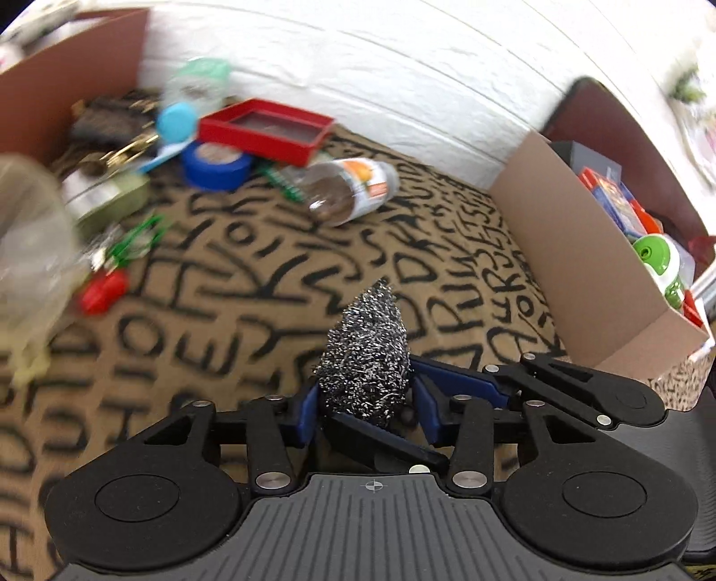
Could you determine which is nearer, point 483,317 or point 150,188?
point 150,188

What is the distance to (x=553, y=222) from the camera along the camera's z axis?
1.055 ft

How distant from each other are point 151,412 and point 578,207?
15.01 inches

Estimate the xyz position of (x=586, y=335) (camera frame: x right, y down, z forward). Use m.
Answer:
(0.200, 0.030, 0.267)

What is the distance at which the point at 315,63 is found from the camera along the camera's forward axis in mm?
311

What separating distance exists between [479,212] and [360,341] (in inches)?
12.04

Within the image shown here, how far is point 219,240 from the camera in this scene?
0.638 ft

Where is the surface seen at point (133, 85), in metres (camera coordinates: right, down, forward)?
(-0.278, -0.254, 0.249)

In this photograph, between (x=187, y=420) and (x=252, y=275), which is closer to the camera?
(x=187, y=420)

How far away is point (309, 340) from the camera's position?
181 mm

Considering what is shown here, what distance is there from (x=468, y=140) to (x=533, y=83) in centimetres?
13.0

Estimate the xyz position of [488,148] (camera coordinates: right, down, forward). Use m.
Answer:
(0.167, -0.222, 0.423)

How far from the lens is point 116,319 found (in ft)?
0.438

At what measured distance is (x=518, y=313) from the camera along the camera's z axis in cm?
28.1

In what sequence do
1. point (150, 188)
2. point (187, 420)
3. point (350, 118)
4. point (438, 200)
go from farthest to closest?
point (350, 118) > point (438, 200) > point (150, 188) > point (187, 420)

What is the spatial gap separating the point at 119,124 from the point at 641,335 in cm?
43.4

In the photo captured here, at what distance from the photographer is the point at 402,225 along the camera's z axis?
0.274m

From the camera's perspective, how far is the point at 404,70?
1.080 feet

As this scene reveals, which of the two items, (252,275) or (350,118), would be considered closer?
(252,275)

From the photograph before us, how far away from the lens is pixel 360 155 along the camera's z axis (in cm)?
34.5

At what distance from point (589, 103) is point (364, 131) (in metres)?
0.331

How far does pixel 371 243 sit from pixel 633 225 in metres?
0.259

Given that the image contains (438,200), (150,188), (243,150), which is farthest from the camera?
(438,200)
